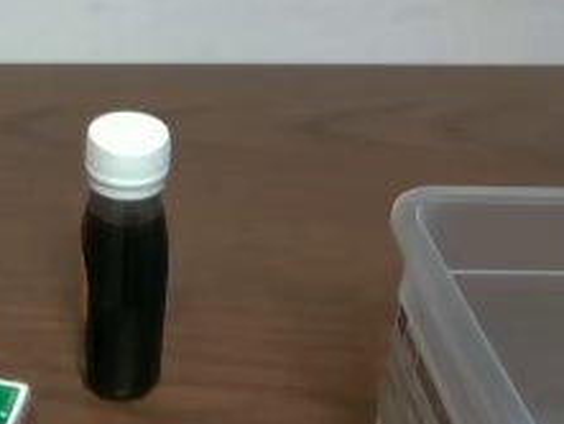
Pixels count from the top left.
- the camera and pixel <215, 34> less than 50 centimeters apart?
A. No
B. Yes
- A
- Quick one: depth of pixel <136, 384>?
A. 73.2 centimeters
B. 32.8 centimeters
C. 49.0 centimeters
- B
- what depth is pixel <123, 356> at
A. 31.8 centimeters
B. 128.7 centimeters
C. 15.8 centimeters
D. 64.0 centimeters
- A
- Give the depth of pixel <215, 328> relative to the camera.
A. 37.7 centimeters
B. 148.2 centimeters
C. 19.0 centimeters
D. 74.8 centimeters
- A
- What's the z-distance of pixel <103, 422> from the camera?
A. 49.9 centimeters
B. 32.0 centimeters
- B
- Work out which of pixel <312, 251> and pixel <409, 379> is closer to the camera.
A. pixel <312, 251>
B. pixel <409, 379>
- B
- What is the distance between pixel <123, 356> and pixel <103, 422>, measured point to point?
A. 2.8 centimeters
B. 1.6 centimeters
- A
